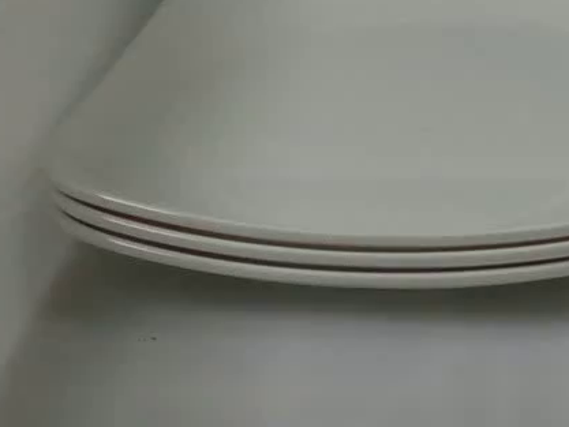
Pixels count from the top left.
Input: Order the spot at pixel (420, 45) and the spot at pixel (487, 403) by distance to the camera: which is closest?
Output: spot at pixel (487, 403)
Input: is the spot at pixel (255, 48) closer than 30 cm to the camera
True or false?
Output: False
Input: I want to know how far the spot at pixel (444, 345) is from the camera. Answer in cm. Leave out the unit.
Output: 39.2
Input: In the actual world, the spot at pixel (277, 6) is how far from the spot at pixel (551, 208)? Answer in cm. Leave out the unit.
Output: 21.1
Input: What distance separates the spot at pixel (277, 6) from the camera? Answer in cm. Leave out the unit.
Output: 56.7
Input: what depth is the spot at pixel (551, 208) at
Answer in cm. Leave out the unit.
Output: 40.1
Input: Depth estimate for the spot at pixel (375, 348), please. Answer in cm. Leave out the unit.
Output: 39.5
